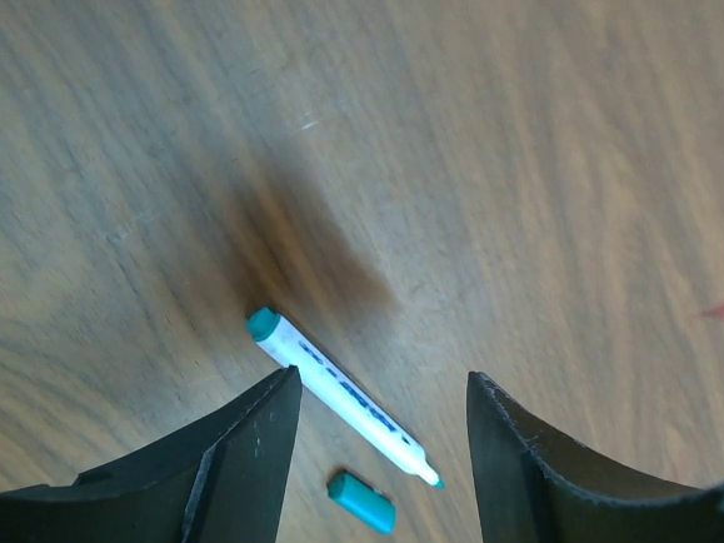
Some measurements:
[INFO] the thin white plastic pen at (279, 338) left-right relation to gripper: left
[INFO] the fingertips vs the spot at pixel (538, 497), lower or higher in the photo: higher
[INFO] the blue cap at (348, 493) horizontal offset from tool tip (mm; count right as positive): -16
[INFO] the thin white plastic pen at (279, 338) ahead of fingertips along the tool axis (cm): 2.3
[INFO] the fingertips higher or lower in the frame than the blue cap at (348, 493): higher
